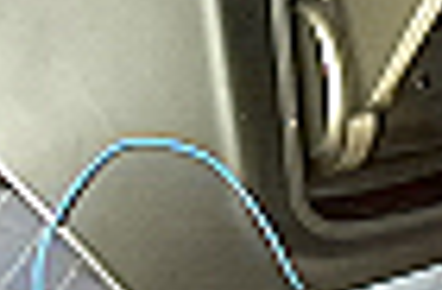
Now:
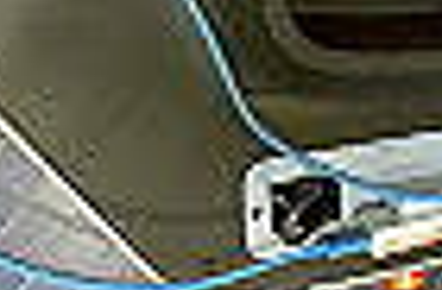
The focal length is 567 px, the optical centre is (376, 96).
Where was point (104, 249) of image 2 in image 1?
out of view
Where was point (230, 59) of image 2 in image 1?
[272, 238]
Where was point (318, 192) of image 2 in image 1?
out of view
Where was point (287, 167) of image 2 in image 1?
out of view
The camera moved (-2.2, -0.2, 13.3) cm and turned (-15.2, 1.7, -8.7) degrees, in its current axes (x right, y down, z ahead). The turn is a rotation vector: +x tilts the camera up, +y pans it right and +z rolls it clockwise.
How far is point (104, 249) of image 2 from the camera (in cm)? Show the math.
Match in image 1: out of view, so can't triangulate
Depth by eye: about 58.7 cm
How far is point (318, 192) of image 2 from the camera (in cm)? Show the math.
Match in image 1: out of view, so can't triangulate
Depth by eye: about 28.2 cm
